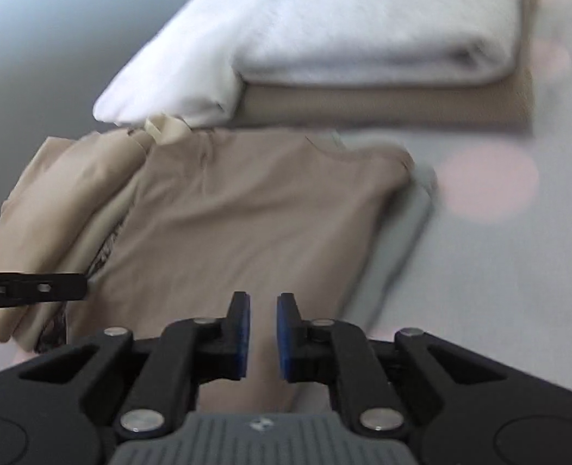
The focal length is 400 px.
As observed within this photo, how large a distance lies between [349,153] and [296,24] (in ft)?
0.41

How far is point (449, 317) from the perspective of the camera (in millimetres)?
210

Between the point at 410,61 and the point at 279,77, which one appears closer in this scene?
the point at 410,61

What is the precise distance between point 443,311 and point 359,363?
0.15 metres

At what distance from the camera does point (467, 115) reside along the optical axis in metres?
0.26

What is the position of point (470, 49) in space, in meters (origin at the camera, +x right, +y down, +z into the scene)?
(0.124, -0.119, 0.231)

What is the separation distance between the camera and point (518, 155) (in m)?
0.25

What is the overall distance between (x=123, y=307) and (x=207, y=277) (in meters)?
0.07

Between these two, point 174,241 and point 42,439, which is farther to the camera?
point 174,241

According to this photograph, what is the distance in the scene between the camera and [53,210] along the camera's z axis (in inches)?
13.09

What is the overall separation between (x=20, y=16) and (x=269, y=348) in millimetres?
1370

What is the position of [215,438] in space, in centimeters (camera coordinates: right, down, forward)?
(-1.0, 3.1, 5.4)

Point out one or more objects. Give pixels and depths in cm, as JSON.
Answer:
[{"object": "bed cover", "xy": [570, 248], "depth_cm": 19.4}]

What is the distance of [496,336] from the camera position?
0.19 metres

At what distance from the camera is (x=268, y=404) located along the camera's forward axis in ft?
0.60

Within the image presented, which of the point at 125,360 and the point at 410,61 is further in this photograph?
the point at 410,61

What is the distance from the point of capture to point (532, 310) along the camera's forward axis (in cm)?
18.7

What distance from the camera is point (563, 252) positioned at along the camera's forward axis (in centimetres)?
19.5
